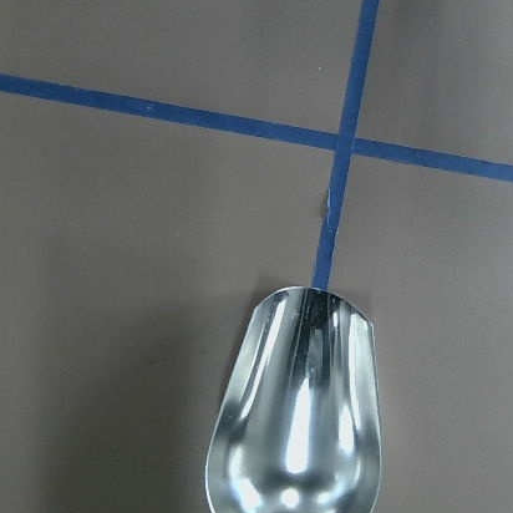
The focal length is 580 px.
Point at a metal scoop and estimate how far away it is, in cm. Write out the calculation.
Location: (294, 457)
Edges: (218, 416), (377, 416)
Span in the image = 377 − 218 = 159 px
True span ≈ 9.3 cm
Depth = focal length × true span / span in the image = 580 × 9.3 / 159 = 33.9 cm
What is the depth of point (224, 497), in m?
0.32
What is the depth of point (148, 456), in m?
0.35
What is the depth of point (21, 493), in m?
0.35
